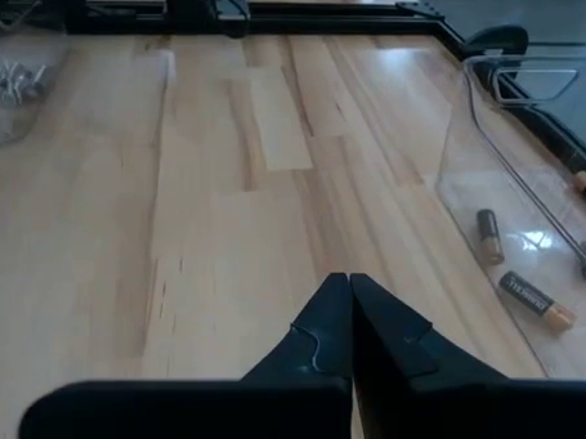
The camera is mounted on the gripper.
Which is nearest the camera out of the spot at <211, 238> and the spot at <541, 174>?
The spot at <211, 238>
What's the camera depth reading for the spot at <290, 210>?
13.2 inches
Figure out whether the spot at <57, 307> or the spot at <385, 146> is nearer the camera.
The spot at <57, 307>
